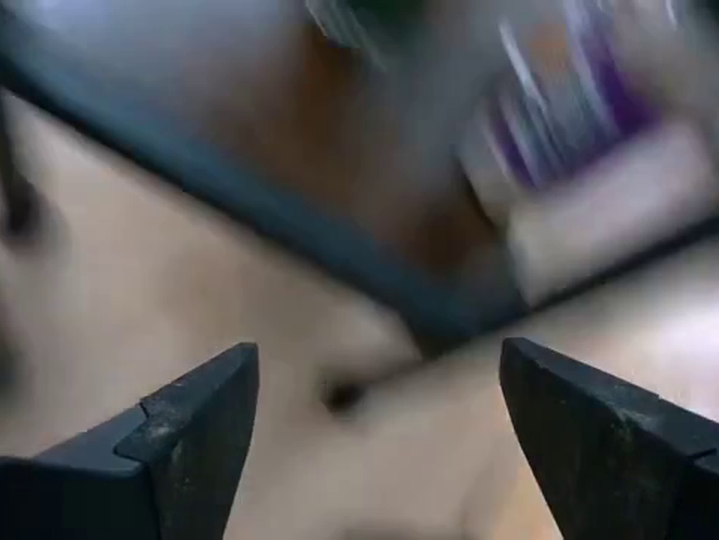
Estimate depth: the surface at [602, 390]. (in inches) roughly 3.1 in
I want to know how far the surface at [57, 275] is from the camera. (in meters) roughly 0.223 m
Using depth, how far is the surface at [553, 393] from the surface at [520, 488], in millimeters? roughly 239 mm
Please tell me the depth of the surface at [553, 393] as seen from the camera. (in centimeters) roughly 8.5 cm
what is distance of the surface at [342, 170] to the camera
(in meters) roughly 0.184 m
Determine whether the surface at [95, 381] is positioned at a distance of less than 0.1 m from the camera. no
